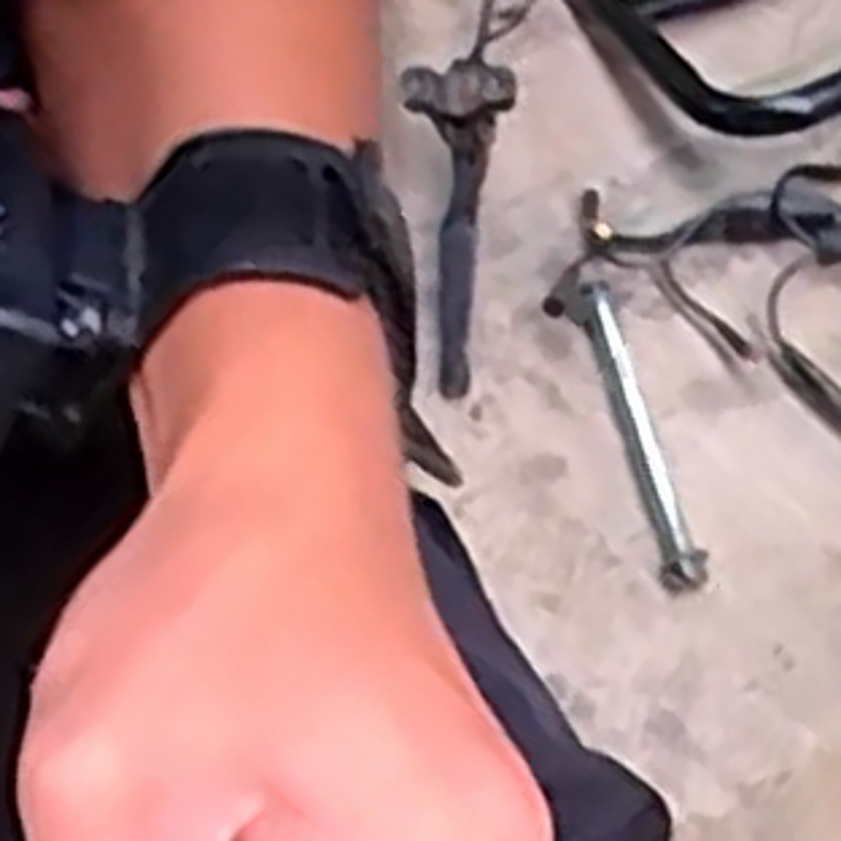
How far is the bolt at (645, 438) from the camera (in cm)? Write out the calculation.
Edge pixels: (595, 281), (692, 593)
Real size ≈ 14.4 cm
Size in pixels = √((692 - 595)² + (593 - 281)²) = 327 px
Focal length ≈ 1800 px
Distance from the camera = focal length · real size / size in pixels = 1800 · 14.4 / 327 = 79.3 cm
